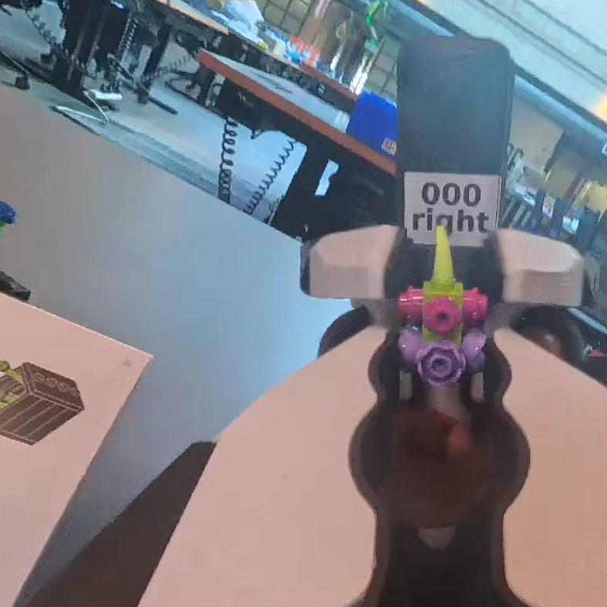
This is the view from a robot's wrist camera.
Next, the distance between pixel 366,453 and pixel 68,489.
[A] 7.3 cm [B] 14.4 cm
B
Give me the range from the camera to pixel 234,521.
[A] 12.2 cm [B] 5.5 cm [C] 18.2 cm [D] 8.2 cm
D
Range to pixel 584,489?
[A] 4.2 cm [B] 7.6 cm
B
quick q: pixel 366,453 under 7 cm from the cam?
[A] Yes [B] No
B
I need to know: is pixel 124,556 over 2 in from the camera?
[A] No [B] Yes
B
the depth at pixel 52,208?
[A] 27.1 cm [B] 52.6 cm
B
